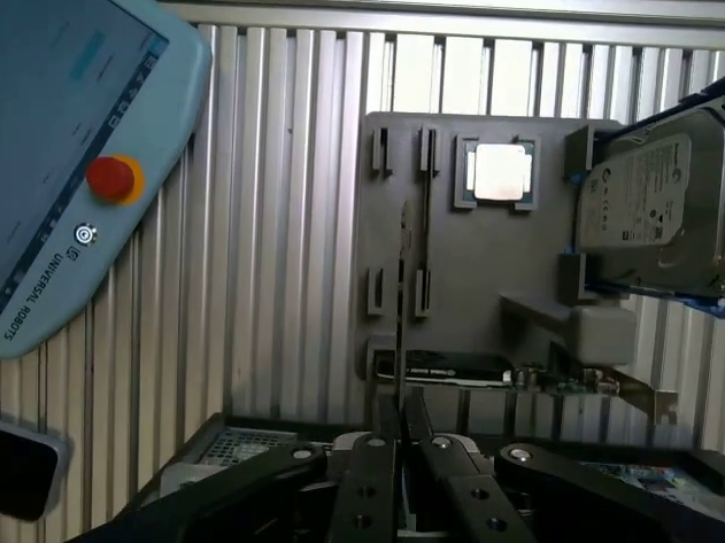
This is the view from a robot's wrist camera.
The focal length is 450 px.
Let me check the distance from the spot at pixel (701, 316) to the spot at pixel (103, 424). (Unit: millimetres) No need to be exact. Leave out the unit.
510
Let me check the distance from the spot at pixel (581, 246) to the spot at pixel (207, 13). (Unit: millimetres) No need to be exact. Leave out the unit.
351
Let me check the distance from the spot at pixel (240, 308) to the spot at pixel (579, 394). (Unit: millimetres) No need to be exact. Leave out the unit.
259
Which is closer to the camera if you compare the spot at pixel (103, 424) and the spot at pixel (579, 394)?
spot at pixel (579, 394)
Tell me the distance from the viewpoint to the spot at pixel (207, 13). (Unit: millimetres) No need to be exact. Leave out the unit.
365
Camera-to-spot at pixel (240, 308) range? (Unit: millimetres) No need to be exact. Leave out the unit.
373
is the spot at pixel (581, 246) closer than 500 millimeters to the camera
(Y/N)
Y
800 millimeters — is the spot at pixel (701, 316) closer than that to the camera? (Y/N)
Y
